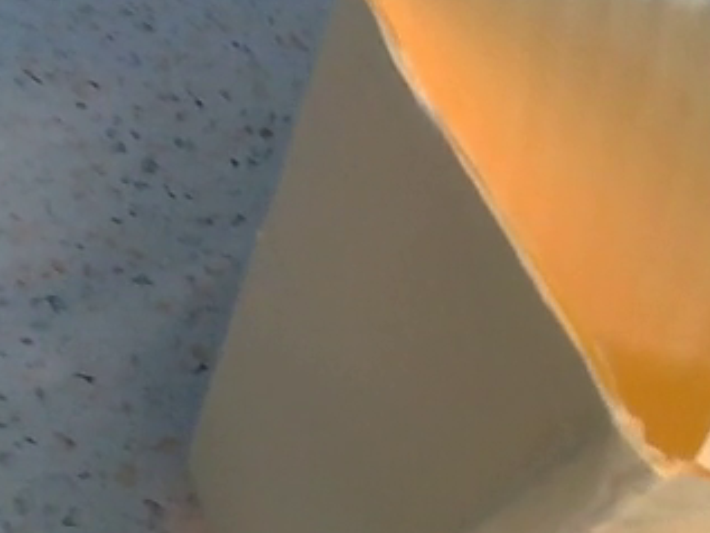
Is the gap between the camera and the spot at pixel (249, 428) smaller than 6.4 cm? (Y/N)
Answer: N
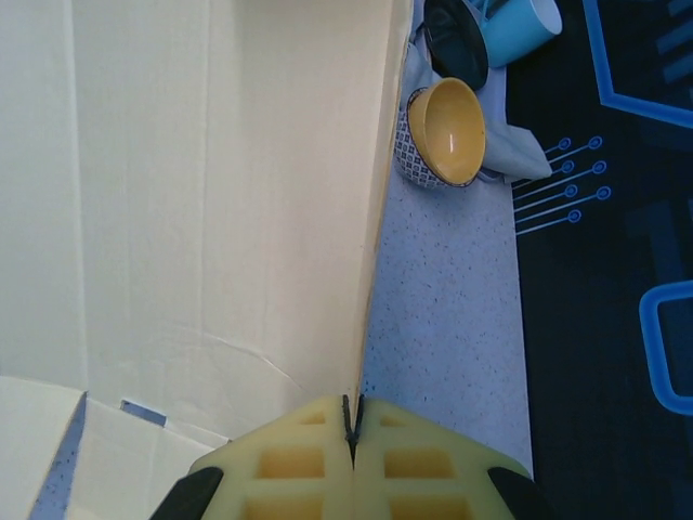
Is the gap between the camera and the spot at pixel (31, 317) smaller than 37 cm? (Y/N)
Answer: Y
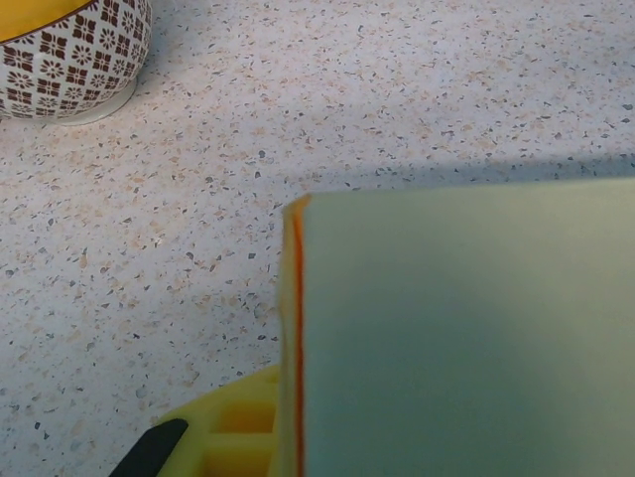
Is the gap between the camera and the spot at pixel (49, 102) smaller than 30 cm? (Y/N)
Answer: Y
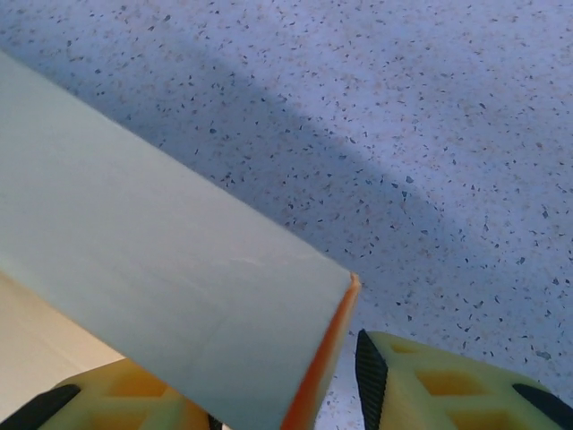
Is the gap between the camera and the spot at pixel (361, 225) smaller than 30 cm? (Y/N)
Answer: Y
